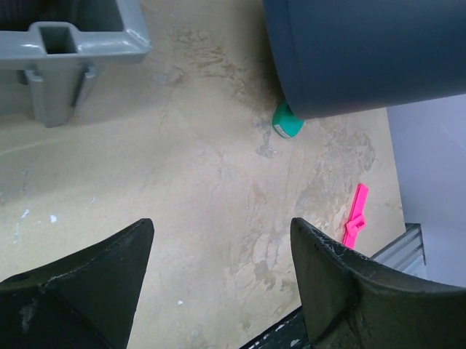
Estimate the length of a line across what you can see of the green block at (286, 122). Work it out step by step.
Real size ≈ 4.8 cm
Endpoints: (275, 109), (297, 134)
Size in the image = √((297 - 275)² + (134 - 109)²) = 33 px
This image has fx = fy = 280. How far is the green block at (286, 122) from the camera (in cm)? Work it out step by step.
Depth = focal length × real size / size in the image = 280 × 4.8 / 33 = 40.7 cm
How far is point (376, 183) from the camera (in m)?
0.567
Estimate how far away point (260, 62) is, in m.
0.411
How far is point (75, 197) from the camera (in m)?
0.274
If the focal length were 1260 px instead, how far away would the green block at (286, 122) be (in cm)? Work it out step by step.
Depth = focal length × real size / size in the image = 1260 × 4.8 / 33 = 183.3 cm
